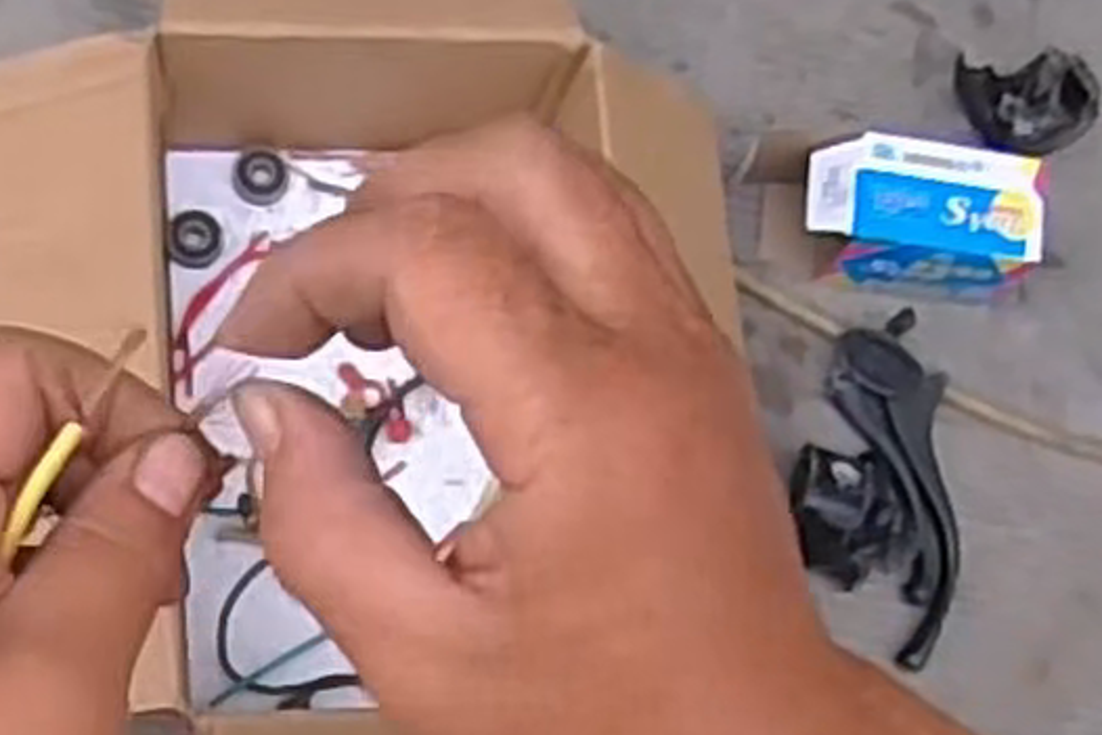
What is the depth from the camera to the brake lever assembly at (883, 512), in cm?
81.9
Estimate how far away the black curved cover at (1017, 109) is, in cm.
86.7
